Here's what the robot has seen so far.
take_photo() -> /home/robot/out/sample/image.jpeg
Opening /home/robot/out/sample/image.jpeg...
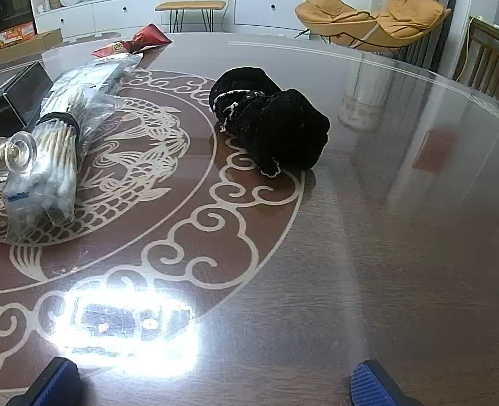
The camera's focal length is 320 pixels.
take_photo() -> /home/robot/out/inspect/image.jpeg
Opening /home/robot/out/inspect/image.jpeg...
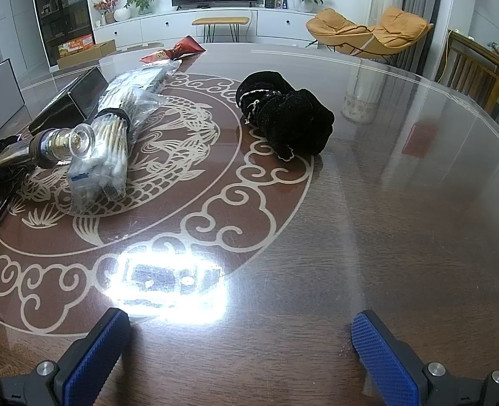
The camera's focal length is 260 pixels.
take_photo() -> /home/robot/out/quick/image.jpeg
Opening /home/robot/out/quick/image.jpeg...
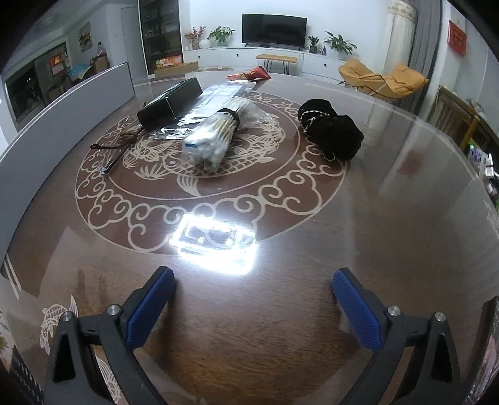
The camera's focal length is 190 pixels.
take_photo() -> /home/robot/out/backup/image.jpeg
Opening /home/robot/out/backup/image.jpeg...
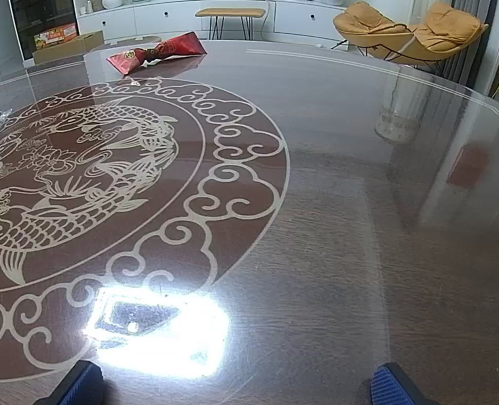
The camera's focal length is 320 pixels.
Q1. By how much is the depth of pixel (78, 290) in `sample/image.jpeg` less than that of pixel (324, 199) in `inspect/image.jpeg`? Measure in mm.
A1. 40

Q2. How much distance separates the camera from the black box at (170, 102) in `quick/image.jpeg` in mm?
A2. 209

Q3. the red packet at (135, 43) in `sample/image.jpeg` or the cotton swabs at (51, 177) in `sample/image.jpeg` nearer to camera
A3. cotton swabs

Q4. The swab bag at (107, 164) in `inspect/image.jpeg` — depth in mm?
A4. 144

